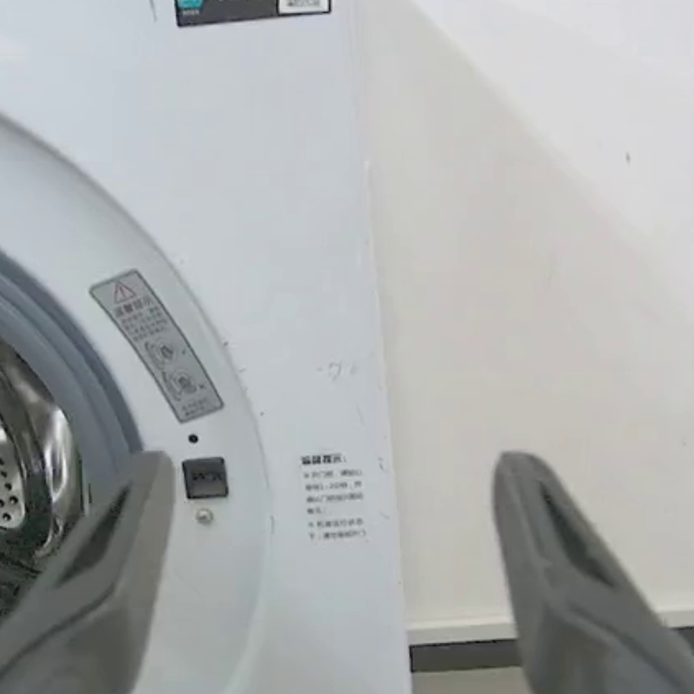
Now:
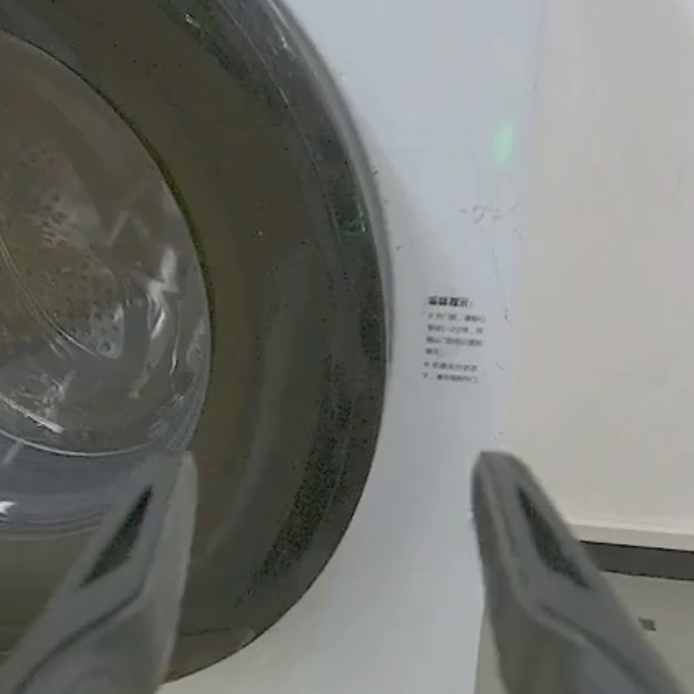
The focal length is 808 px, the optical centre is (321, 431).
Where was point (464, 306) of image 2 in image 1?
[338, 462]
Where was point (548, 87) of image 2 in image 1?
[412, 200]
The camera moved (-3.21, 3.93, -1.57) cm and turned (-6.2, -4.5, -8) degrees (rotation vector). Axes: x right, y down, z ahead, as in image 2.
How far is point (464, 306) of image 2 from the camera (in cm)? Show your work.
In image 1: (338, 462)
Lens distortion: small
Corrected for the turn = (338, 462) rotated by (6.2, 4.5, 8) degrees = (403, 381)
Shift in y = 381 − 306 = 75 px
Pixels from centre = 381 − 431 = -50 px
Depth = (focal length × move down − pixels from centre × move ahead) / shift = (808 × 3.93 − (-50) × (-1.57)) / 75 = (3175.44 − 78.5) / 75 = 3096.94 / 75 = 41.3 cm
